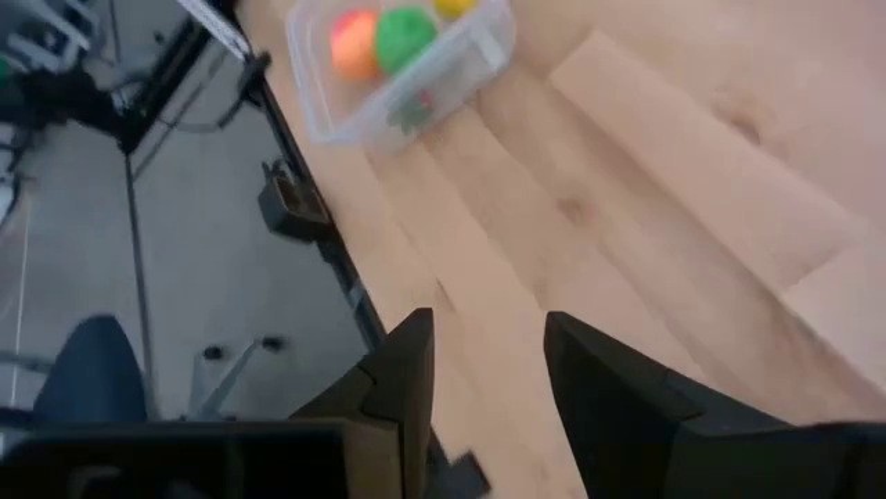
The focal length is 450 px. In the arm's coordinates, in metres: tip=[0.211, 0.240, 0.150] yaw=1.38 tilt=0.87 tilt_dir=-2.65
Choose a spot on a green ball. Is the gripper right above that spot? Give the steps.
Green ball: pixel (407, 29)
Spot straight below the gripper: (644, 358)
Offset right in the image ≈ -0.124 m
Offset up in the image ≈ 0.237 m
Image right, in the arm's axes = (cos(yaw), sin(yaw)) = (cos(1.38), sin(1.38)) = (0.190, 0.982)
Image up, in the arm's axes = (-sin(yaw), cos(yaw)) = (-0.982, 0.190)
Move = offset right × image right + offset up × image up = -0.124 × (0.190, 0.982) + 0.237 × (-0.982, 0.190) = (-0.256, -0.077) m
Goal = tip + move = (0.211, 0.240) + (-0.256, -0.077) = (-0.045, 0.163) m
Length of the move = √((-0.256)² + (-0.077)²) = 0.267 m
Lined up (within 0.02 m)? 0.267 ≥ 0.02, so no
